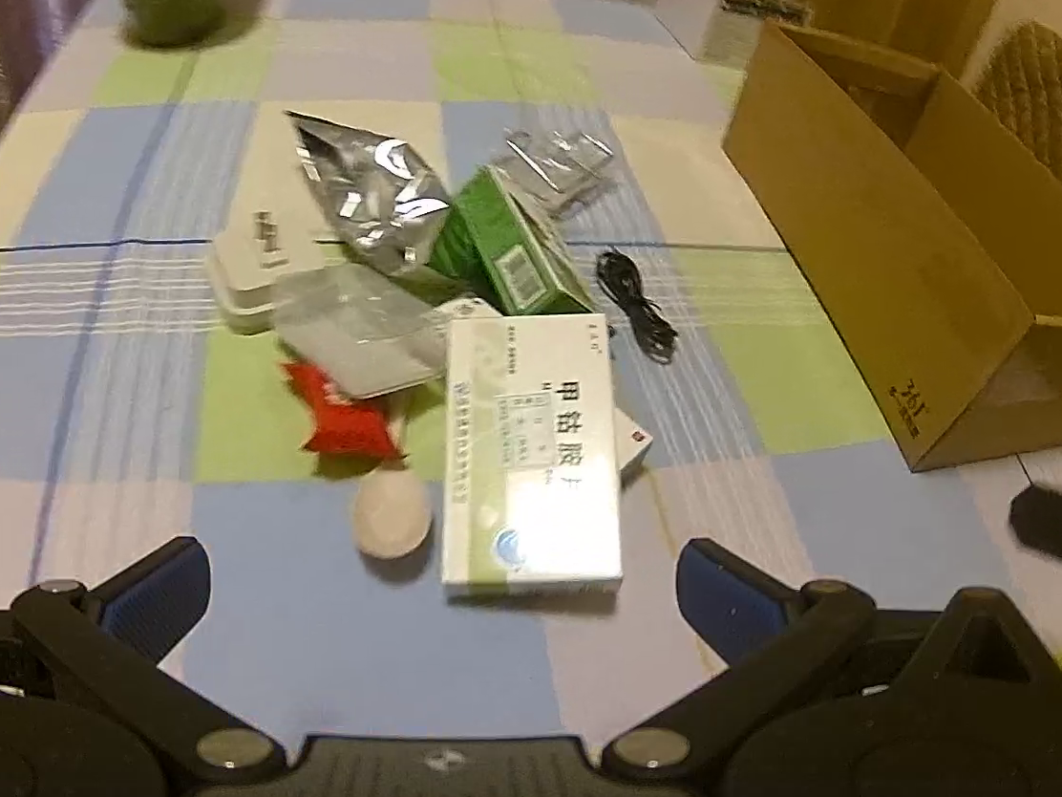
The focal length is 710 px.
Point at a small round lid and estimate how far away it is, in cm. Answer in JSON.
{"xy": [394, 518], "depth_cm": 29.3}
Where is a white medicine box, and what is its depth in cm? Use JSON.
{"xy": [534, 461], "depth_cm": 29.0}
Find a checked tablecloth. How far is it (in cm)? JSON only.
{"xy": [75, 336], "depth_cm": 36.2}
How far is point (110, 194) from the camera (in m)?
0.44
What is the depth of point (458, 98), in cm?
56.5
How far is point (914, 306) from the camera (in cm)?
35.3
